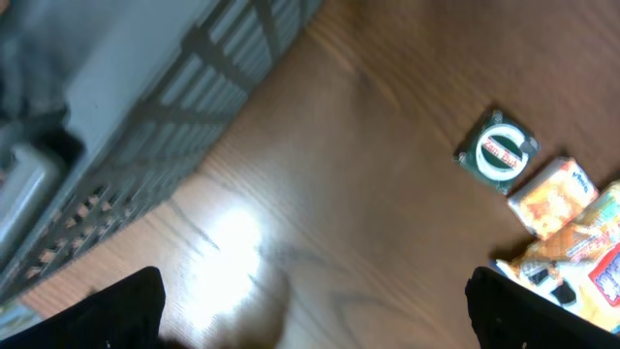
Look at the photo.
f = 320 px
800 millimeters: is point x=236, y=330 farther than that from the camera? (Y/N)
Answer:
N
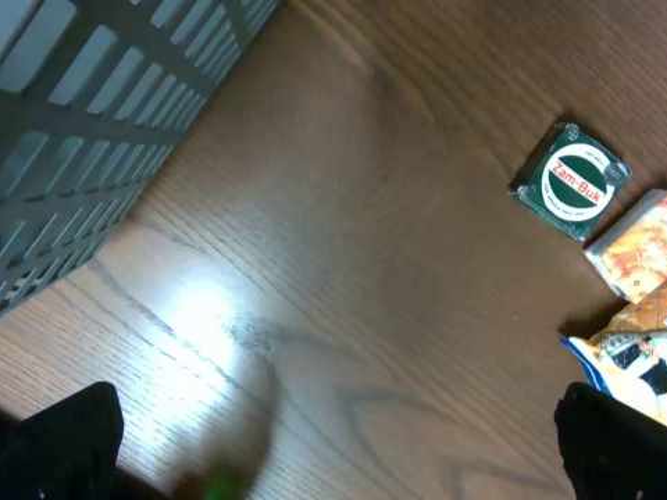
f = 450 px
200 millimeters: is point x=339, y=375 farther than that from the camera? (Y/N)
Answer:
Y
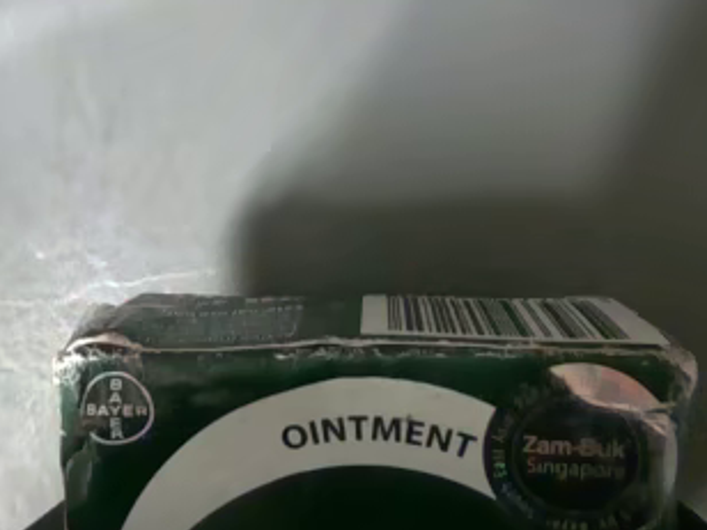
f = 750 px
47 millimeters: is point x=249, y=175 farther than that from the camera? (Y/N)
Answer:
Y
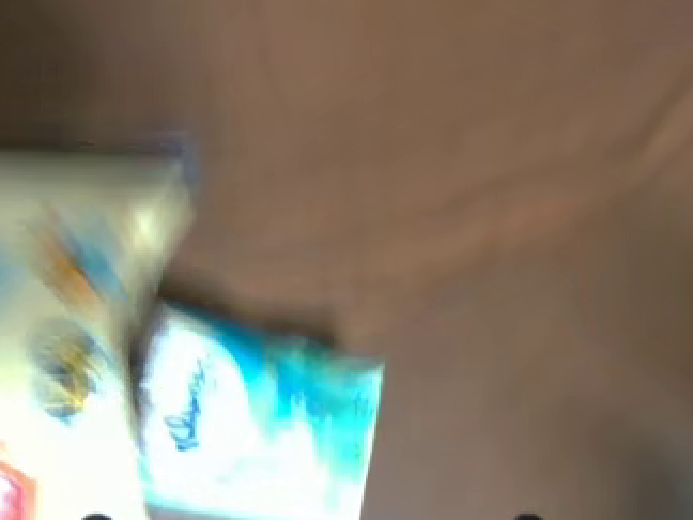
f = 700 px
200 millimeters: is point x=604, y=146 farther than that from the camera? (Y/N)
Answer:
Y
